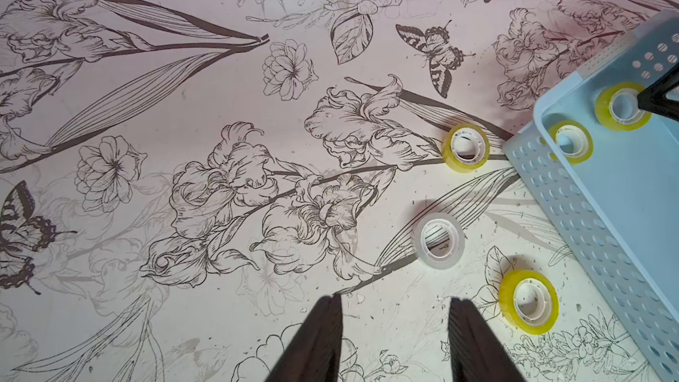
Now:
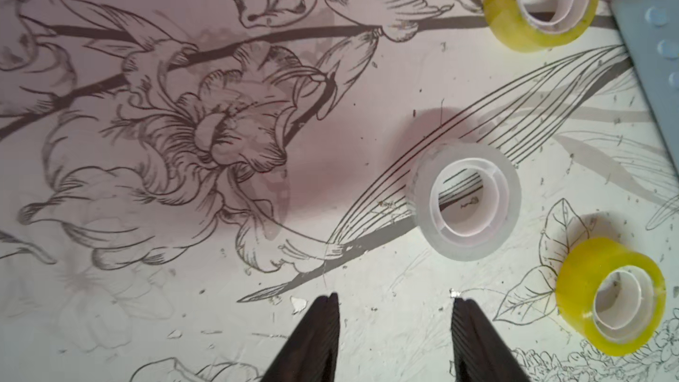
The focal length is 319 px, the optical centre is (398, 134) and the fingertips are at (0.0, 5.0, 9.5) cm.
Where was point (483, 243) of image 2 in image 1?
[453, 269]
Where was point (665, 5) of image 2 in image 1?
[522, 147]
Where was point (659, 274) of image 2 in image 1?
[551, 286]
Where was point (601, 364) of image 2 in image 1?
[537, 354]
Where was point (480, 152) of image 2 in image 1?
[445, 217]
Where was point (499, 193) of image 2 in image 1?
[457, 240]
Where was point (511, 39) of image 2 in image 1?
[454, 167]
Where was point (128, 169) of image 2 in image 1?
[292, 228]
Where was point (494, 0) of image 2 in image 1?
[445, 151]
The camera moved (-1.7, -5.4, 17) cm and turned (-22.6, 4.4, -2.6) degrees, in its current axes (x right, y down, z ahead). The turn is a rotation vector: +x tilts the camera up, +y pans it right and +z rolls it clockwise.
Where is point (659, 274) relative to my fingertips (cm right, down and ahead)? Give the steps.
In image 1: (551, 286)
Lens distortion: small
With the camera's turn undone = (551, 286) rotated by (22.6, -4.4, 2.6) degrees = (505, 153)
Shift in x = 505 - 659 = -154 px
Pixels from centre = 505 - 398 = 107 px
Depth = (focal length * move right - pixels from centre * move ahead) / shift = (319 * (-1.7) - 107 * 17) / (-154) = (-542.3 - 1819) / (-154) = -2361.3 / (-154) = 15.3 cm
Right of the camera: about 12.6 cm
Down from the camera: about 6.3 cm
Offset = (right, down, depth) - fingertips = (12.6, 6.3, 15.3) - (0.0, 5.0, 9.5) = (12.6, 1.3, 5.8) cm
Between the fingers? no
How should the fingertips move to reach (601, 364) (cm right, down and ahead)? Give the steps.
In image 1: (537, 354)
Lens distortion: small
With the camera's turn undone = (537, 354) rotated by (22.6, -4.4, 2.6) degrees = (484, 203)
Shift in y = 203 - 364 = -161 px
Pixels from centre = 203 - 134 = 69 px
Depth = (focal length * move down - pixels from centre * move ahead) / shift = (319 * (-5.4) - 69 * 17) / (-161) = (-1722.6 - 1173) / (-161) = -2895.6 / (-161) = 18.0 cm
Right of the camera: about 11.5 cm
Down from the camera: about 12.2 cm
Offset = (right, down, depth) - fingertips = (11.5, 12.2, 18.0) - (0.0, 5.0, 9.5) = (11.5, 7.2, 8.5) cm
Between the fingers? no
